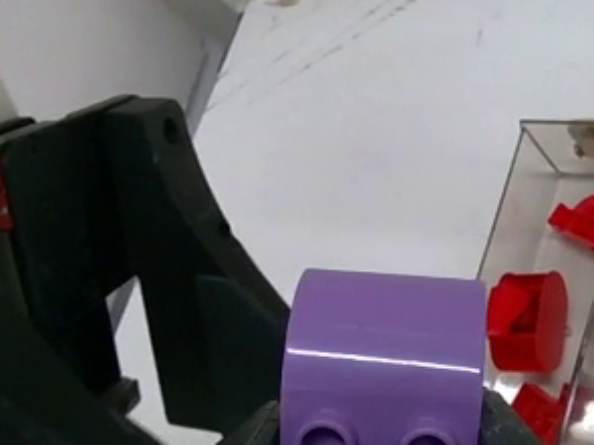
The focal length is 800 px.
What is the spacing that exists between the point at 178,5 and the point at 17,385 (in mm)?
778

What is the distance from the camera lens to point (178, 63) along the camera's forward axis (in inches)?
35.24

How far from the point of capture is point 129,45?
850 mm

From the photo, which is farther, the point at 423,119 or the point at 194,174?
the point at 423,119

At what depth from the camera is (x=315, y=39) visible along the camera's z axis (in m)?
0.750

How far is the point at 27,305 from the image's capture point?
198 mm

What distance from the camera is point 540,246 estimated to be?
0.513m

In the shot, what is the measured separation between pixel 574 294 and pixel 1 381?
39.9cm

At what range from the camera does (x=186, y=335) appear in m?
0.235

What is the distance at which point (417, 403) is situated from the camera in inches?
4.67

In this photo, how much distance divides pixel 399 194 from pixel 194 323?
1.294 ft

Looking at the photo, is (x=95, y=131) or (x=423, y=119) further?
(x=423, y=119)

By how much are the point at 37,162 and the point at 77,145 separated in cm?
1.6

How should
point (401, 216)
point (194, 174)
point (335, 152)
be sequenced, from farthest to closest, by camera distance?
1. point (335, 152)
2. point (401, 216)
3. point (194, 174)

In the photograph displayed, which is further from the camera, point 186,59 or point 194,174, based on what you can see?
point 186,59

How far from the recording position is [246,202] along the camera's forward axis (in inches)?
28.10

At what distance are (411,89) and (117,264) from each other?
45.7 cm

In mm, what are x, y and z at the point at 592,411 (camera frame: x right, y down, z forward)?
(170, 108, 433)

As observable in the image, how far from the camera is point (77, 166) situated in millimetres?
213

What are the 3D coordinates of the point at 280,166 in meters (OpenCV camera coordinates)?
(-0.012, -0.047, 0.706)

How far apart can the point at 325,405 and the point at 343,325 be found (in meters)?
0.013

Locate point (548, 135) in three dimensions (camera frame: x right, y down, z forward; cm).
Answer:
(15.7, -5.4, 48.9)

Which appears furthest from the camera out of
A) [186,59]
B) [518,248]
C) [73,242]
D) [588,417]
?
[186,59]
